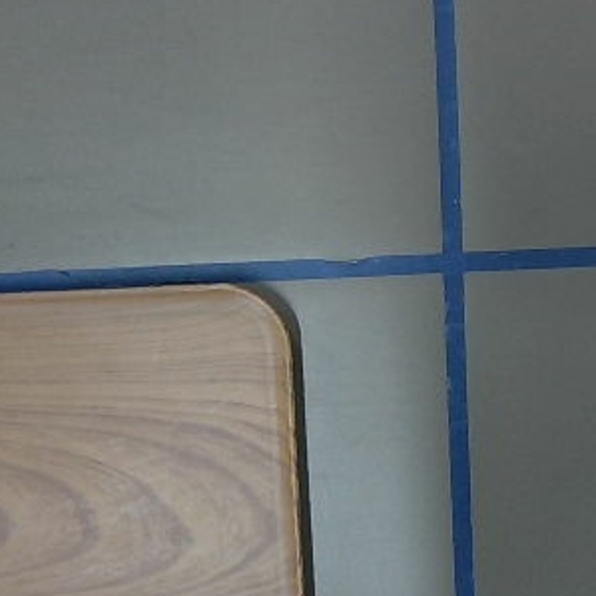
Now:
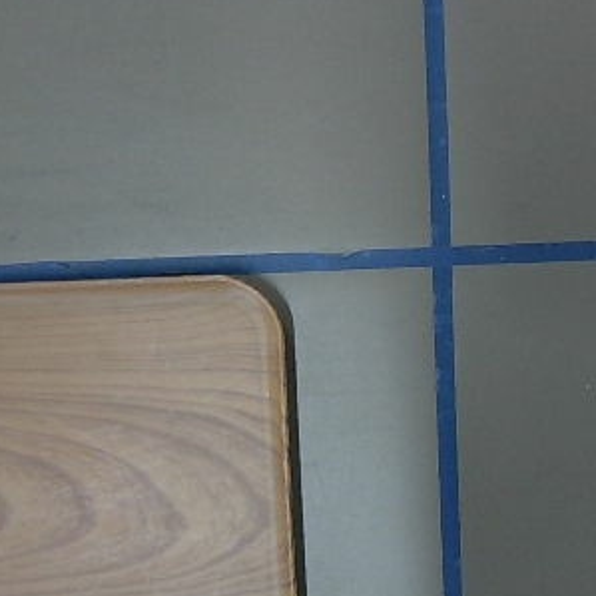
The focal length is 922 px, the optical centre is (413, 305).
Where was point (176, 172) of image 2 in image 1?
[178, 177]
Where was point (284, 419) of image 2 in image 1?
[291, 431]
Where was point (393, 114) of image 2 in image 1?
[402, 116]
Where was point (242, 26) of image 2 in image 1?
[245, 26]
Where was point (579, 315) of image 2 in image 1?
[594, 323]
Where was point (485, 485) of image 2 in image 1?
[498, 497]
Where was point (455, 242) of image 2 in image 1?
[467, 247]
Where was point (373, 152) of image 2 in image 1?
[382, 156]
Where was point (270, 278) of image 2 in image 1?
[276, 286]
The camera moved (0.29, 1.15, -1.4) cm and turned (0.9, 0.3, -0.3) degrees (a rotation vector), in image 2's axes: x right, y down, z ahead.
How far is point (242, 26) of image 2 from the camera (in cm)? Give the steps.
In image 1: (245, 26)
Lens distortion: small
Without the rotation = (245, 26) rotated by (-0.9, -0.3, 0.3) degrees = (242, 41)
Parallax in y = 41 - 26 = 15 px
Pixels from centre = 41 - 305 = -264 px
Depth = (focal length * move down - pixels from centre * move ahead) / parallax = (922 * 1.15 - (-264) * (-1.4)) / 15 = (1060.3 - 369.6) / 15 = 690.7 / 15 = 46.0 cm
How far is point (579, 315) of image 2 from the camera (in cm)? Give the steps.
In image 1: (594, 323)
Lens distortion: small
Without the rotation = (594, 323) rotated by (-0.9, -0.3, 0.3) degrees = (589, 338)
Parallax in y = 338 - 315 = 23 px
Pixels from centre = 338 - 305 = 33 px
Depth = (focal length * move down - pixels from centre * move ahead) / parallax = (922 * 1.15 - 33 * (-1.4)) / 23 = (1060.3 - (-46.2)) / 23 = 1106.5 / 23 = 48.1 cm
